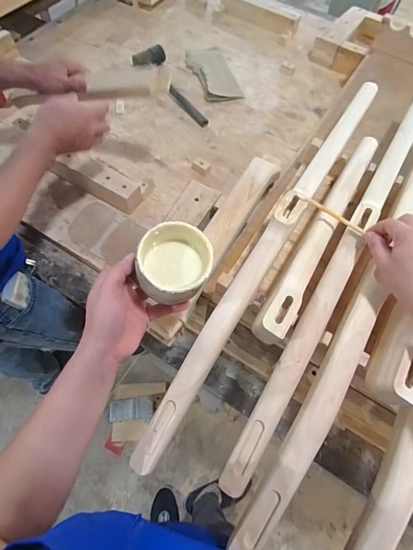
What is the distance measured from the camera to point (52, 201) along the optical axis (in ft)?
2.549

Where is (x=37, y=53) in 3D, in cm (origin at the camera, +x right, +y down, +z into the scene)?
(-52.9, -69.4, 105.5)

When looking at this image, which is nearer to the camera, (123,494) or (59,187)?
(59,187)

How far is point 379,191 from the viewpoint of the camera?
0.531 metres

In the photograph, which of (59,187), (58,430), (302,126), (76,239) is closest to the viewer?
(58,430)

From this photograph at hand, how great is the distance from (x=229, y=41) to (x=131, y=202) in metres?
0.752

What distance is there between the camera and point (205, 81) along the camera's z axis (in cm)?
100.0

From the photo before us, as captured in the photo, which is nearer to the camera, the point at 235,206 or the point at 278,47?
the point at 235,206

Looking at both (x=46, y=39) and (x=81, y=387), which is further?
(x=46, y=39)

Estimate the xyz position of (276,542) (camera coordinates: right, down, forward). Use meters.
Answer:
(0.232, 0.885, 1.118)

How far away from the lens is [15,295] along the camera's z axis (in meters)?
0.605

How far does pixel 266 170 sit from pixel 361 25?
0.876 metres

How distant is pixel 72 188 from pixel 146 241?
0.555 metres

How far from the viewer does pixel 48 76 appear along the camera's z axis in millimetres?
693

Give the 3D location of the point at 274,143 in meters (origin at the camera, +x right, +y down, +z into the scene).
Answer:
(0.182, -0.353, 0.901)

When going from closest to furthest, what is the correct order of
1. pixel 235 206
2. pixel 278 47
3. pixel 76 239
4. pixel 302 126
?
pixel 76 239 → pixel 235 206 → pixel 302 126 → pixel 278 47

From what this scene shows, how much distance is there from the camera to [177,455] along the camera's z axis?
1220 mm

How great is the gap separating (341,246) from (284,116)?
25.09 inches

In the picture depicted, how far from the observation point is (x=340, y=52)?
101.5 centimetres

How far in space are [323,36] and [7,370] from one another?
1.391 m

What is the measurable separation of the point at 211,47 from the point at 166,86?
0.595 metres

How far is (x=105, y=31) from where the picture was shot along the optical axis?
113.4 centimetres

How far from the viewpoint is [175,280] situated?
14.63 inches
